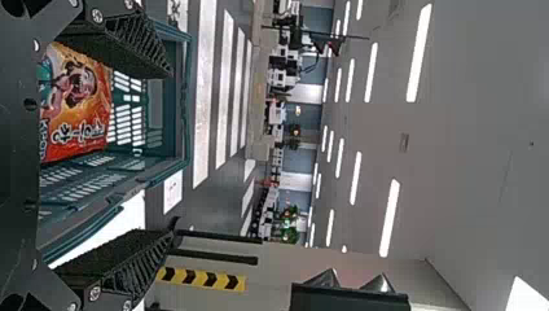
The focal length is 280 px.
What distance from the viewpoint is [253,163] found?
333.20 inches

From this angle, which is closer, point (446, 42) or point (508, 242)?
point (508, 242)

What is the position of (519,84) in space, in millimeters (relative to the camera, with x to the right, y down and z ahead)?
(1815, -514, 2059)

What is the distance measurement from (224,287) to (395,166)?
122.42 inches

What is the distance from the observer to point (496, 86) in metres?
2.301

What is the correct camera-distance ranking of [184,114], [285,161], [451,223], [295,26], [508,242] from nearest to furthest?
[184,114]
[508,242]
[451,223]
[295,26]
[285,161]

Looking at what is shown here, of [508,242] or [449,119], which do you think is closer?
[508,242]

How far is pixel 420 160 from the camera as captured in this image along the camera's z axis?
3.501m

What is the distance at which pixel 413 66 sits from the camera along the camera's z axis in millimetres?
3975

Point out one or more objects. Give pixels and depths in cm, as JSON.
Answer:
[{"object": "pale ceiling", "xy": [466, 130], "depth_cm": 263.5}]

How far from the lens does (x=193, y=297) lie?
8.078ft

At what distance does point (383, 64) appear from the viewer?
17.630ft

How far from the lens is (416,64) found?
389.1 centimetres

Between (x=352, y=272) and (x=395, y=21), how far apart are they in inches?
173.06

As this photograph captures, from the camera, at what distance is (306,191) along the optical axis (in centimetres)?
1303.7

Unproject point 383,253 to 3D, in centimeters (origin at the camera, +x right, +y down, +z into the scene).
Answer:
(168.3, 153.0, 430.8)

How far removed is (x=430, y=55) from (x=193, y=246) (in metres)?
3.668

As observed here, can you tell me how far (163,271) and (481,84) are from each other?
3.287 meters
